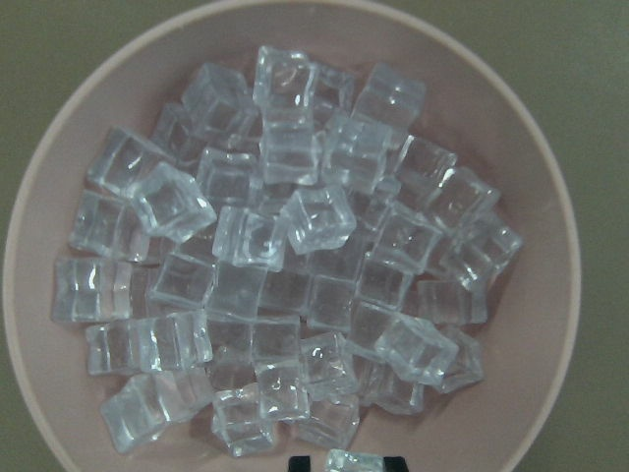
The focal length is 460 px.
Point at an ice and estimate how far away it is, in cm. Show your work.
Pixel: (319, 216)
Opposite edges: (288, 229), (349, 206)
Apparent span = sqrt((349 - 288)^2 + (229 - 206)^2) = 65 px
Physical span ≈ 2.7 cm
Distance from the camera = focal length * physical span / apparent span = 460 * 2.7 / 65 = 19.1 cm
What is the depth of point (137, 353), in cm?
18.1
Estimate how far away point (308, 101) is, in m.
0.18
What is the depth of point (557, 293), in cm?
16.9
